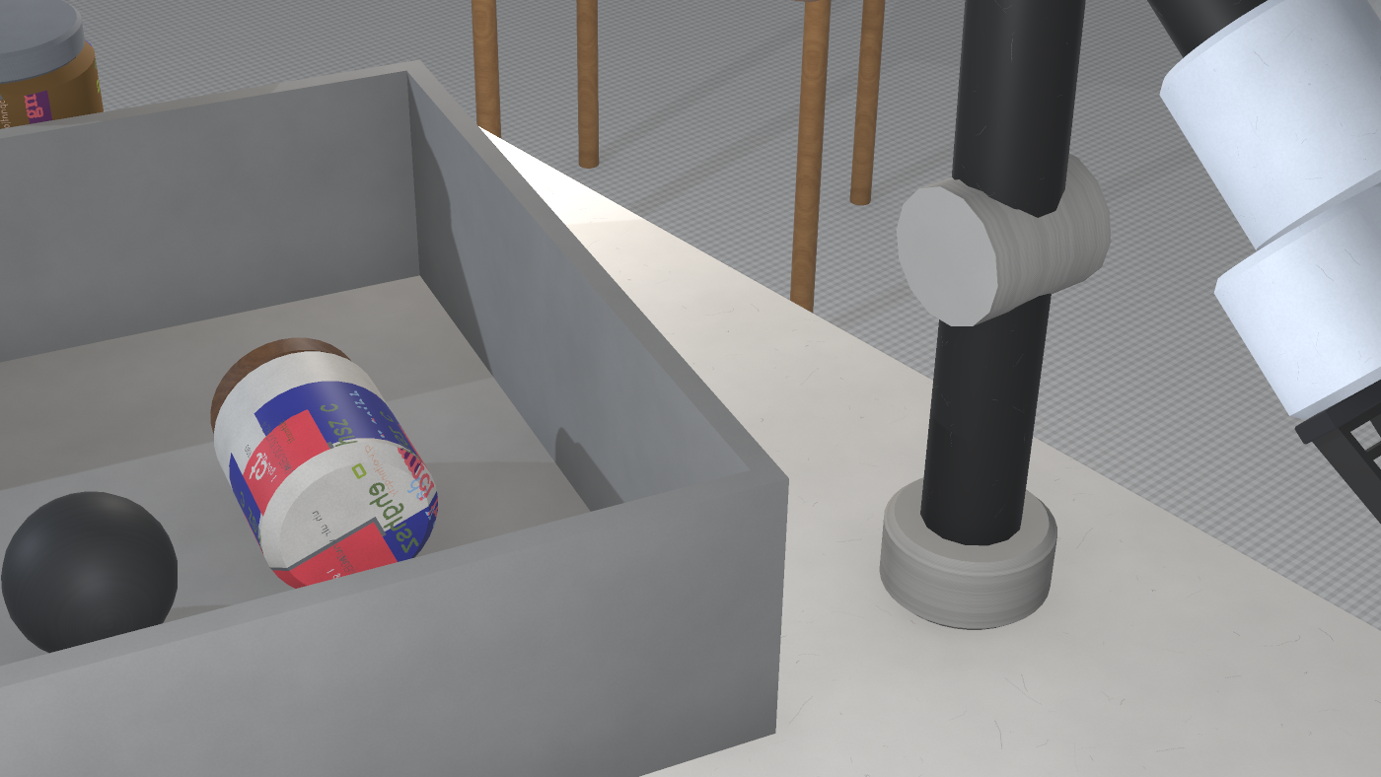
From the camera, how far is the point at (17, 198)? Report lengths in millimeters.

Depth: 944 mm.

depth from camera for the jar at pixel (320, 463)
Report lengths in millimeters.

Looks like 792 mm.

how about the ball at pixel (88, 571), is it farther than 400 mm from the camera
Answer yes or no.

Yes

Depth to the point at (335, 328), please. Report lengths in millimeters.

The depth is 1014 mm.

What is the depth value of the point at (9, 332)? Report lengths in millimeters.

976 mm or so.

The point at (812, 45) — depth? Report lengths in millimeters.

2156 mm, roughly.

